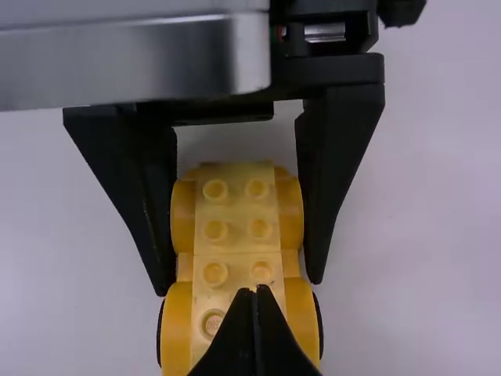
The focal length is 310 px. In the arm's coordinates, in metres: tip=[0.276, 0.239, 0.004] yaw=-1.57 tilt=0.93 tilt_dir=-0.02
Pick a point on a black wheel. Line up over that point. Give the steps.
Black wheel: at (317, 305)
Going straight down, the gripper lands at: (252, 317)
Offset right in the image ≈ 0.024 m
Offset up in the image ≈ 0.002 m
Image right, in the arm's axes = (cos(yaw), sin(yaw)) = (cos(-1.57), sin(-1.57)) = (0.001, -1.000)
Image up, in the arm's axes = (-sin(yaw), cos(yaw)) = (1.000, 0.001)
Move = offset right * image right + offset up * image up = 0.024 * (0.001, -1.000) + 0.002 * (1.000, 0.001) = (0.002, -0.024) m
Target = tip + move = (0.276, 0.239) + (0.002, -0.024) = (0.278, 0.215) m
Length of the move = sqrt(0.002^2 + (-0.024)^2) = 0.024 m
Lined up before the move (within 0.02 m)? 0.024 >= 0.02, so no
